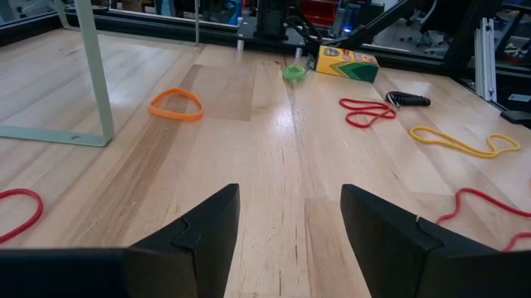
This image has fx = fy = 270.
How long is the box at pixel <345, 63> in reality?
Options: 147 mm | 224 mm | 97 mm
97 mm
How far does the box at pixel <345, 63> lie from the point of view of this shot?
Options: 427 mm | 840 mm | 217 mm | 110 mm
427 mm
